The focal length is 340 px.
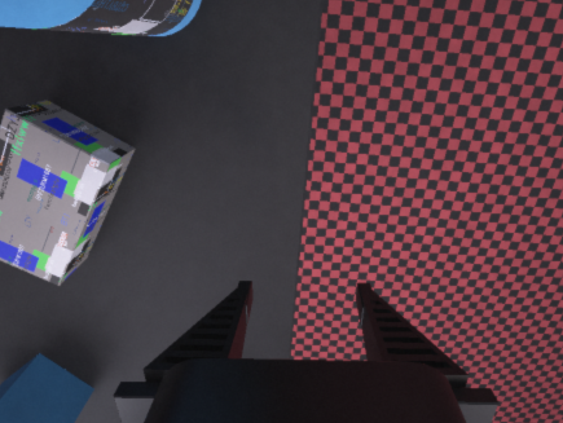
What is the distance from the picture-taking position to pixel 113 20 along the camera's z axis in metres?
0.134

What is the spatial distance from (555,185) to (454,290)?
19.63 inches

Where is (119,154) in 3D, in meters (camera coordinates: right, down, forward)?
(-0.103, -0.036, 0.225)

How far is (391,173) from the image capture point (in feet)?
3.616

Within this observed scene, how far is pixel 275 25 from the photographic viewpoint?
0.670ft

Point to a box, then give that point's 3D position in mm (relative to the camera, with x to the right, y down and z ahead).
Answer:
(47,190), at (-143, -13, 220)

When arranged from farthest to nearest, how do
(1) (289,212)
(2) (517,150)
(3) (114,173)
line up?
(2) (517,150) → (1) (289,212) → (3) (114,173)

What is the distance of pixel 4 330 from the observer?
324 millimetres

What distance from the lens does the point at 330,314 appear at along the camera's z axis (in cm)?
137.1

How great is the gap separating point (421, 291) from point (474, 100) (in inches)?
28.00

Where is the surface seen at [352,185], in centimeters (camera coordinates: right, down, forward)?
(23.8, -8.5, 112.7)

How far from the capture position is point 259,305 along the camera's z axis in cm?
29.9

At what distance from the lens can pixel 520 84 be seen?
96.2cm

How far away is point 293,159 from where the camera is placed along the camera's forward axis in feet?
0.788

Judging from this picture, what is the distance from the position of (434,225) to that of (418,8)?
67.8 cm

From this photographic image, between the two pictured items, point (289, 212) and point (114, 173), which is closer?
point (114, 173)

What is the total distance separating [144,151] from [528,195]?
126.5 cm

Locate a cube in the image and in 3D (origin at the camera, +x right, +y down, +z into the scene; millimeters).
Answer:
[29, 410], at (-209, 166, 303)

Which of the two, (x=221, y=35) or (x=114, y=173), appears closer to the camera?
(x=221, y=35)
